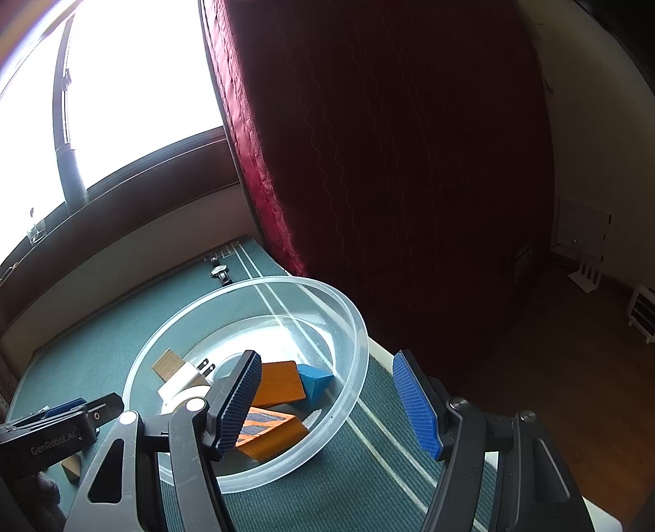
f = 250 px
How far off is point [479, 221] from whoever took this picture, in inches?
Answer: 20.2 inches
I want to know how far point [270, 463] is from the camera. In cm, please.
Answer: 10.6 centimeters
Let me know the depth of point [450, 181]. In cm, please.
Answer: 42.1 centimeters
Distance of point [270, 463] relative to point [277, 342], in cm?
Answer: 14.1 centimeters
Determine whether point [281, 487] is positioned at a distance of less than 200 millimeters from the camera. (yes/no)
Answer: yes
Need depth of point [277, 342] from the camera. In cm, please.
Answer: 24.0 centimeters
